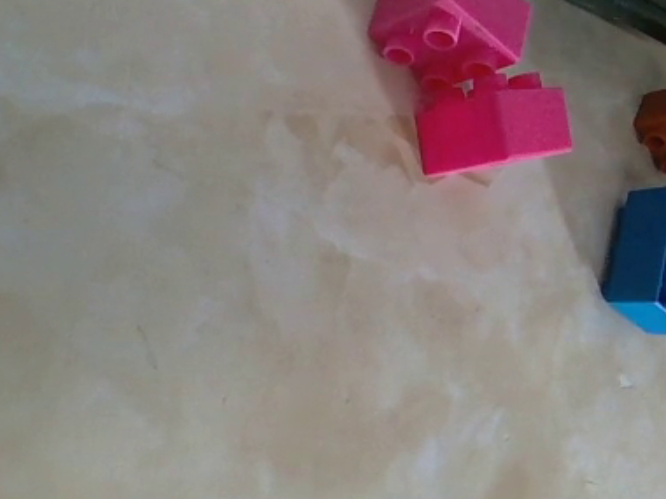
Sliding the bright blue brick at pixel <661, 245> straight sideways out of the frame, which way is the longer trip, left or right? left
If a hook dragged the bright blue brick at pixel <661, 245> horizontally until it lined up with the picture's centre, would it move right or left? left
